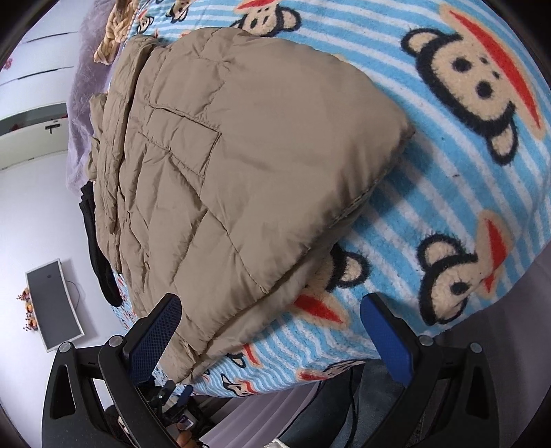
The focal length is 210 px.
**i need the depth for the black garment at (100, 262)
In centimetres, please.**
57.4 cm

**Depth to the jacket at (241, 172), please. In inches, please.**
4.3 in

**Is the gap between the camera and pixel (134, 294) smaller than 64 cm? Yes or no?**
Yes

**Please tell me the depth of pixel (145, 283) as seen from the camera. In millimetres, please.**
257 mm

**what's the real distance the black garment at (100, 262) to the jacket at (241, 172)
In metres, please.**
0.766 m

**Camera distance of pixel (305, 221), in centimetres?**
8.0 cm

